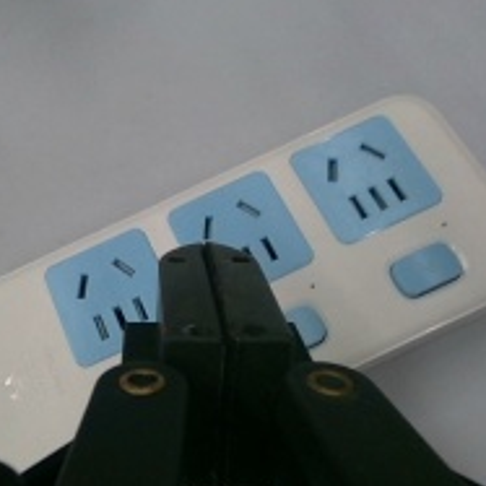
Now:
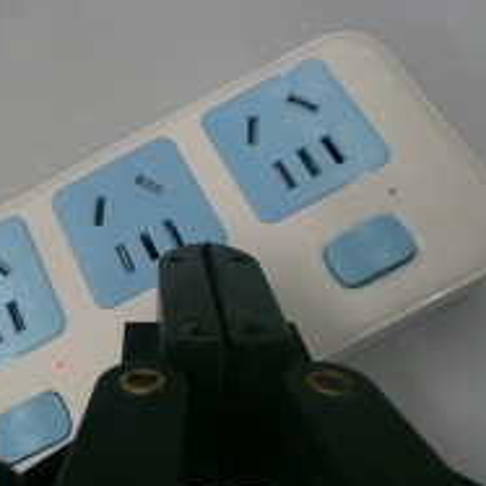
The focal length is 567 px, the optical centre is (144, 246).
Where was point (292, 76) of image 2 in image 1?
[363, 129]
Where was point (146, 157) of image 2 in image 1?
[246, 186]
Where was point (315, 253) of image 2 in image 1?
[383, 270]
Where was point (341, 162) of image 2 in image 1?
[404, 199]
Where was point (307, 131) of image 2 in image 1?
[376, 173]
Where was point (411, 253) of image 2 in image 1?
[458, 273]
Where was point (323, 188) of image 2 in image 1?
[389, 219]
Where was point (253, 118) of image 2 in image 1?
[332, 160]
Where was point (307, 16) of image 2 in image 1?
[364, 75]
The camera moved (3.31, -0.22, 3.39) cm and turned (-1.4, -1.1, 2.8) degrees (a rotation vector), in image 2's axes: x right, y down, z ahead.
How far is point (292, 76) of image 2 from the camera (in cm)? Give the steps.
In image 1: (363, 129)
Lens distortion: small
Corrected for the turn = (363, 129) rotated by (1.4, 1.1, -2.8) degrees = (370, 103)
Disparity in x = 370 - 292 = 78 px
Pixels from centre = 370 - 144 = 226 px
Depth = (focal length * move right - pixels from centre * move ahead) / disparity = (567 * 3.31 - 226 * 3.39) / 78 = (1876.77 - 766.14) / 78 = 1110.63 / 78 = 14.2 cm
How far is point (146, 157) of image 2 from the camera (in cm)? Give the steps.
In image 1: (246, 186)
Lens distortion: small
Corrected for the turn = (246, 186) rotated by (1.4, 1.1, -2.8) degrees = (254, 166)
Disparity in x = 254 - 146 = 108 px
Pixels from centre = 254 - 144 = 110 px
Depth = (focal length * move right - pixels from centre * move ahead) / disparity = (567 * 3.31 - 110 * 3.39) / 108 = (1876.77 - 372.9) / 108 = 1503.87 / 108 = 13.9 cm
